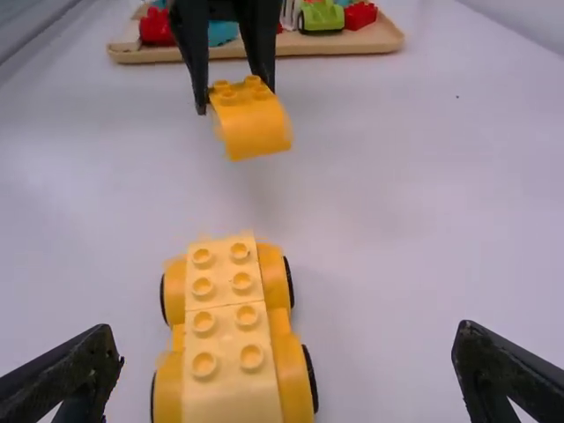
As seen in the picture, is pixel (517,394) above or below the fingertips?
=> In the picture, pixel (517,394) is below the fingertips.
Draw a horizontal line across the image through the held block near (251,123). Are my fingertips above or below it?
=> The fingertips appear below the held block near (251,123) in the image.
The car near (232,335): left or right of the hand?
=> Should be left.
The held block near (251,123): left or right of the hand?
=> Should be left.
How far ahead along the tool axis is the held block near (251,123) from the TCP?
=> 0.098 metres forward.
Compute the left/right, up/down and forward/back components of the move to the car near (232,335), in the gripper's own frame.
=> Move the gripper 0.020 metres left, 0.023 metres down and 0.026 metres forward.
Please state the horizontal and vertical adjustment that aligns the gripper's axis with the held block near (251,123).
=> Move 0.016 metres left and 0.040 metres up.
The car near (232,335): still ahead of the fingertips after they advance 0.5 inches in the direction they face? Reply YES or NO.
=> YES.
